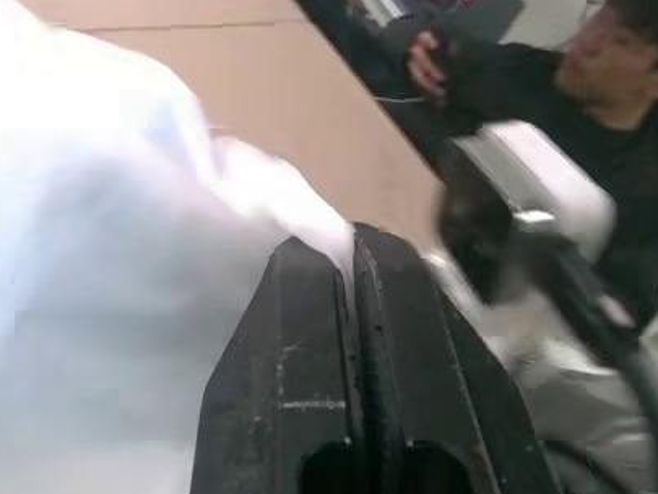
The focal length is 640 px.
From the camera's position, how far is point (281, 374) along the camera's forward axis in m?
0.065

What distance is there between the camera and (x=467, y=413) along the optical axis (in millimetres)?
63

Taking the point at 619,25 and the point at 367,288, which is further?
the point at 619,25

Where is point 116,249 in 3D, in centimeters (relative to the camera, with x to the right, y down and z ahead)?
(-2.9, 0.0, 8.6)

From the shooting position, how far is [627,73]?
959mm

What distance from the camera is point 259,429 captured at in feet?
0.199

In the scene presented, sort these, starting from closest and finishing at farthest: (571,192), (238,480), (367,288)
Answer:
(238,480), (367,288), (571,192)

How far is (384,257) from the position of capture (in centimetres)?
8.4

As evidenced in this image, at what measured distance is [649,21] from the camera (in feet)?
2.999

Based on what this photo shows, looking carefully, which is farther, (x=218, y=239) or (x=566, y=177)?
(x=566, y=177)

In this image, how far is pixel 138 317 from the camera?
8.8cm

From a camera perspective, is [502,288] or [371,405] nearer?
[371,405]

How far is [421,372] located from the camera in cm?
6.6

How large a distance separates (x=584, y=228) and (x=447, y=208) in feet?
0.138

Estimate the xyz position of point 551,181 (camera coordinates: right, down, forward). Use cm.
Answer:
(6.4, -1.9, 19.0)

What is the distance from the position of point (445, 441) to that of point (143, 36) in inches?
13.92

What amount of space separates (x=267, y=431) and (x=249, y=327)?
0.050ft

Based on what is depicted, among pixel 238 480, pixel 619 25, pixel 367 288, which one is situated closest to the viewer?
pixel 238 480

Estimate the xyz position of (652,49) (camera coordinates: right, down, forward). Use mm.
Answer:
(458, -282, 927)

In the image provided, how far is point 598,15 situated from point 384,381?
106.4cm

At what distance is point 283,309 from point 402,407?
0.060ft

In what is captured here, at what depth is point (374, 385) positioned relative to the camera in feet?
0.222

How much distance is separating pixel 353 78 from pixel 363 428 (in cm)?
58.4
